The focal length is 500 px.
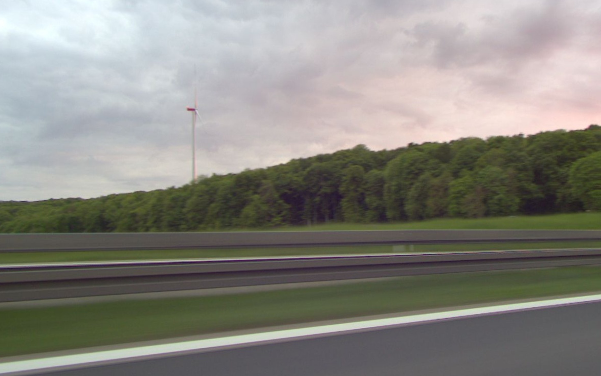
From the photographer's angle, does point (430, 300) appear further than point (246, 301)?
Yes

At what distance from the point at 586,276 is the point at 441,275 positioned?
4.20 metres

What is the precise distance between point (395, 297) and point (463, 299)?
1226 millimetres

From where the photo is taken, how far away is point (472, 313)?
23.7 feet

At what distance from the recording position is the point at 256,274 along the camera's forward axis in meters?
6.89

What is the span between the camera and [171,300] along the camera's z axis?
283 inches

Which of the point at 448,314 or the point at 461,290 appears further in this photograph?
the point at 461,290

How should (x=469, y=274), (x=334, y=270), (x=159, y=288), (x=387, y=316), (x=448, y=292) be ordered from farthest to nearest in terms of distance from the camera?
(x=469, y=274) → (x=448, y=292) → (x=334, y=270) → (x=387, y=316) → (x=159, y=288)

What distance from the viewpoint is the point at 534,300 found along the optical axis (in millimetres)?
8194

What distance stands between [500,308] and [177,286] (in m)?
4.84

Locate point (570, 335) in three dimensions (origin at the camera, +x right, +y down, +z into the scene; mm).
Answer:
(3333, 1743, 5969)

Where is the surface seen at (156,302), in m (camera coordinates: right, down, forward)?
(-2.13, 1.63, 7.54)

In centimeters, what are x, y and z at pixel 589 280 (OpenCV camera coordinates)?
(594, 182, 997)

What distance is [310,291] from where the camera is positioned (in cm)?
871

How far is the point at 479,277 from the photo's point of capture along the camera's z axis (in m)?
9.78

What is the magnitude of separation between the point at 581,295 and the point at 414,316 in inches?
160

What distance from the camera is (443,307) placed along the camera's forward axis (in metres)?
7.57

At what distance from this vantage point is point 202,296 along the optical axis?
27.4 ft

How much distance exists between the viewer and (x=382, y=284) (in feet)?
28.5

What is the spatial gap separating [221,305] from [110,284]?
70.6 inches

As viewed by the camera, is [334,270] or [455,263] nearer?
[334,270]

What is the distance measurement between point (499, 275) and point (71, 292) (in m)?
7.66

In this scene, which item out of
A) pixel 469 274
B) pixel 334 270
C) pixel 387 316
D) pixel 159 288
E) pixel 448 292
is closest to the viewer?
pixel 159 288
